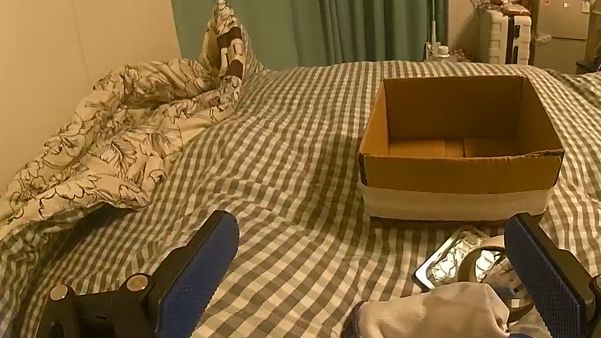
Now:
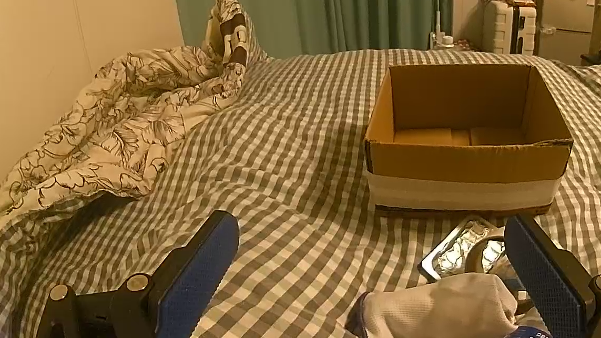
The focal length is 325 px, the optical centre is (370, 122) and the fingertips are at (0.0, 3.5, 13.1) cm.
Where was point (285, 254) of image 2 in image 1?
[282, 264]
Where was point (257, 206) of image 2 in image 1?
[254, 218]
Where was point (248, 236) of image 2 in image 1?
[246, 248]
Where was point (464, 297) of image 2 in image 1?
[456, 306]
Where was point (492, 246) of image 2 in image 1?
[486, 255]
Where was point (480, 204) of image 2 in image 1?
[473, 215]
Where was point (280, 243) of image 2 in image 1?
[276, 254]
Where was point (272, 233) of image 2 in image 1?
[268, 245]
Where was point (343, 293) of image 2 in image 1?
[338, 302]
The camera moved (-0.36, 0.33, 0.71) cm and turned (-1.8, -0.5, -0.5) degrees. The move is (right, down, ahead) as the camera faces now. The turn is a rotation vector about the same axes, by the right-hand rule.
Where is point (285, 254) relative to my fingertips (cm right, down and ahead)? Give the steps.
Match in image 1: (282, 264)
Lens distortion: too large to triangulate
Estimated depth ≈ 25.0 cm
Right of the camera ≈ -7.1 cm
Down from the camera ≈ 11.0 cm
Offset = (right, down, depth) − fingertips = (-7.1, 11.0, 25.0) − (0.0, 3.5, 13.1) = (-7.1, 7.5, 11.9) cm
Is that point where the fingertips would close? no
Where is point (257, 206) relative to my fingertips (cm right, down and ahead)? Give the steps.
Match in image 1: (254, 218)
Lens distortion: small
Without the rotation = (254, 218) rotated by (1.8, 0.5, 0.5) degrees = (257, 206)
Shift in x = 257 − 257 = 0 px, too small to triangulate
Estimated depth ≈ 31.4 cm
Right of the camera ≈ -11.7 cm
Down from the camera ≈ 8.7 cm
Offset = (right, down, depth) − fingertips = (-11.7, 8.7, 31.4) − (0.0, 3.5, 13.1) = (-11.7, 5.2, 18.3) cm
Is that point where the fingertips would close? no
